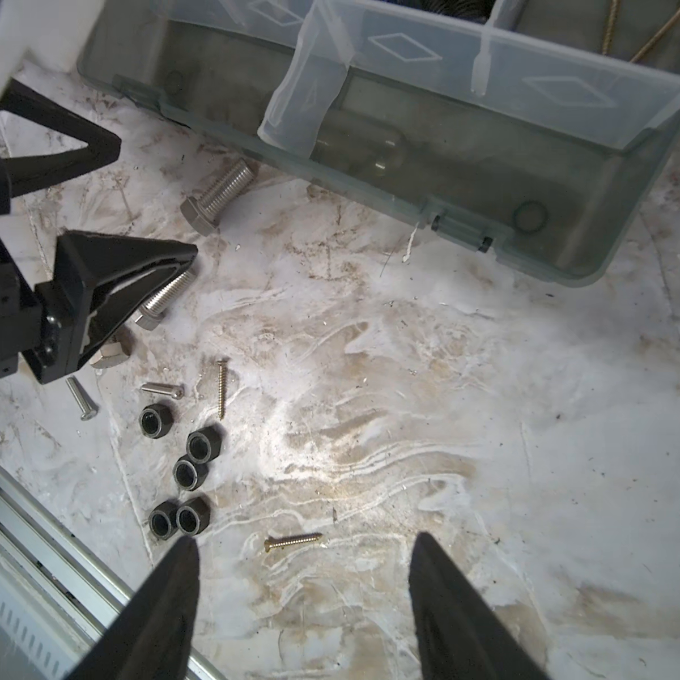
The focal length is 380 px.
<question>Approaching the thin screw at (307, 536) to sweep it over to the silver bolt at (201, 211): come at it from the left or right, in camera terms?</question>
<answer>right</answer>
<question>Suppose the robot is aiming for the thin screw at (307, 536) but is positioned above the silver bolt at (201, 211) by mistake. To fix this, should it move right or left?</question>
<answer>right</answer>
